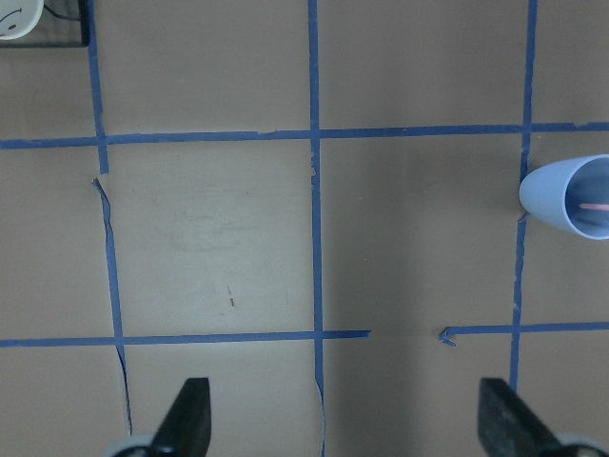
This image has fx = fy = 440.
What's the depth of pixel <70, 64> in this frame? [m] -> 0.478 m
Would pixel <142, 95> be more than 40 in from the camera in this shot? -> no
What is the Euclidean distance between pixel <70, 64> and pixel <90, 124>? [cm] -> 6.6 cm
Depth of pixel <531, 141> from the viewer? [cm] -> 49.9 cm
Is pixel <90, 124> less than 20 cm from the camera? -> no
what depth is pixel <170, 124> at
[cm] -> 49.0 cm
